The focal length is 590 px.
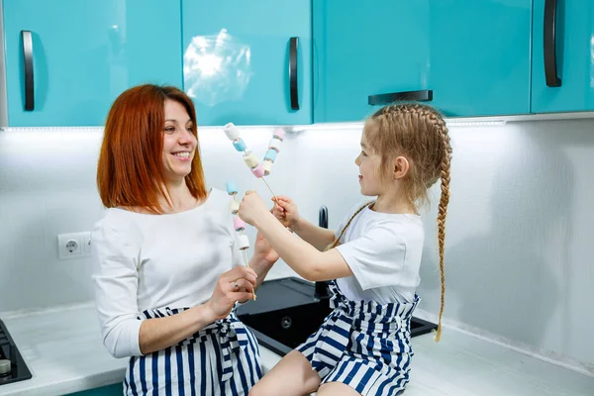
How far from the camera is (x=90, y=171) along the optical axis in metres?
1.86

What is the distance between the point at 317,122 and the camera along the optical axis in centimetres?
177

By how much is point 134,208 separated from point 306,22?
833mm

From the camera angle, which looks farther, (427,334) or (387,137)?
(427,334)

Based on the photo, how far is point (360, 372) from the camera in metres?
1.19

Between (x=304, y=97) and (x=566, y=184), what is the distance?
771mm

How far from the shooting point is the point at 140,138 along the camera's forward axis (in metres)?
1.22

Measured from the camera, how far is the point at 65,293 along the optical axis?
1.86 m

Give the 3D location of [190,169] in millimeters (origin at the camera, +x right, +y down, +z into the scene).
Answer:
(-239, -63, 1318)

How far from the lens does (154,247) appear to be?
121cm

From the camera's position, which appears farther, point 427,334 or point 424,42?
point 427,334

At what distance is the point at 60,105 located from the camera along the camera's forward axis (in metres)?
1.44

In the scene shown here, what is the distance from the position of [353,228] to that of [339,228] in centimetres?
12

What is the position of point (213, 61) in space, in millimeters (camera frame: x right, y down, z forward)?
(-234, -381, 1641)

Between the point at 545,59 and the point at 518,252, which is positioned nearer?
the point at 545,59

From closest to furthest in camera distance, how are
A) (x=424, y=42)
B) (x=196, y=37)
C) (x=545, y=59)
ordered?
(x=545, y=59) < (x=424, y=42) < (x=196, y=37)

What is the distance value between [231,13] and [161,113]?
0.55 metres

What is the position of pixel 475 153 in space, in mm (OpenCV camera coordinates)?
(494, -122, 1621)

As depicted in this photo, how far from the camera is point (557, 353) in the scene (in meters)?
1.46

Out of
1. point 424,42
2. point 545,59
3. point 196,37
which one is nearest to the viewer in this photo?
point 545,59

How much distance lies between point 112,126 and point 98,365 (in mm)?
576

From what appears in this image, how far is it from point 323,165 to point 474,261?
727 millimetres

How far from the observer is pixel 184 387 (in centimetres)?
122
